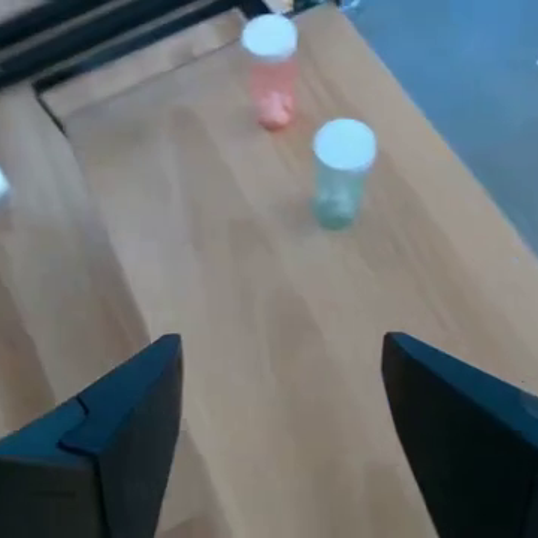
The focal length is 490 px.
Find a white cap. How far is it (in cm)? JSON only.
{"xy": [269, 35], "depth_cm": 23.6}
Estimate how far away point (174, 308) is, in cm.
25.7
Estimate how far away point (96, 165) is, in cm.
29.4
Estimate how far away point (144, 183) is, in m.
0.287
